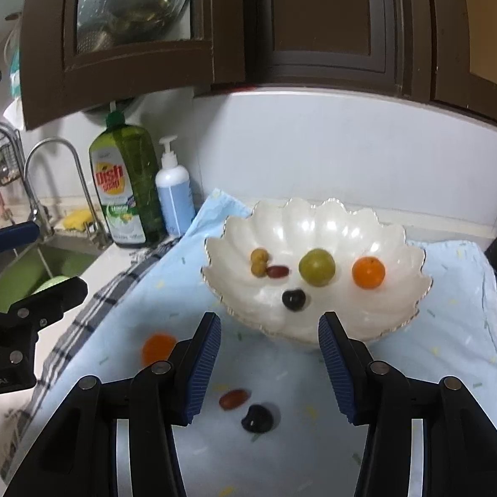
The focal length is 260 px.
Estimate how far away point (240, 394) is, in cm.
22.1
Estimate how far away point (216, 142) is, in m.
0.416
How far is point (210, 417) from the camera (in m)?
0.205
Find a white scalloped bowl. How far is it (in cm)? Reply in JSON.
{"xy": [299, 227], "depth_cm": 42.5}
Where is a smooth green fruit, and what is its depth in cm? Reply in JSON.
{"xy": [316, 267], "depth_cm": 32.6}
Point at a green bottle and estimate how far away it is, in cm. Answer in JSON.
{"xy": [124, 166], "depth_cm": 35.0}
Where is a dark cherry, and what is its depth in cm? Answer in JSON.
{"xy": [257, 421], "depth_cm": 18.9}
